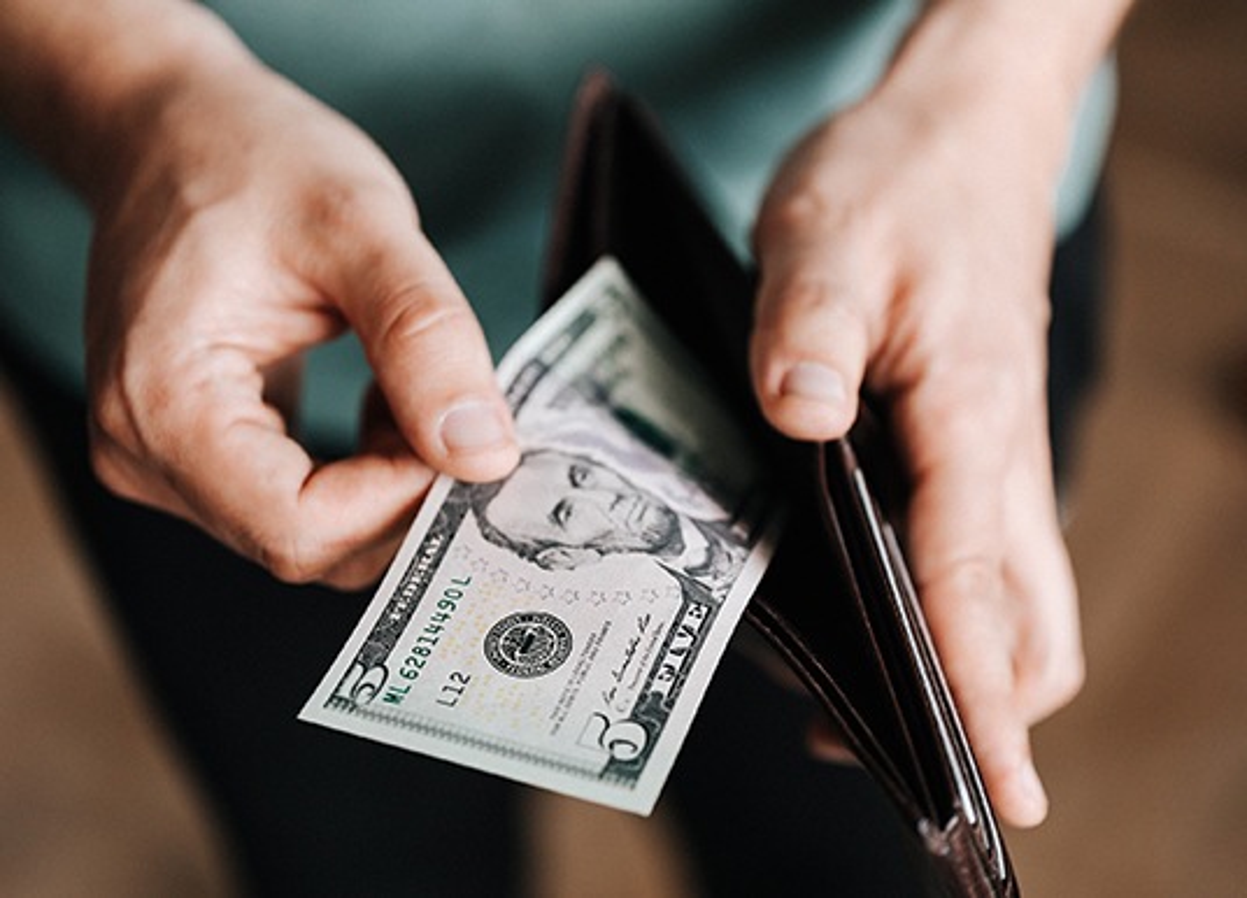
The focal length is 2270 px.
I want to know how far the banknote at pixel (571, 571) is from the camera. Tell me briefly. The banknote at pixel (571, 571) is at a depth of 45.7cm.
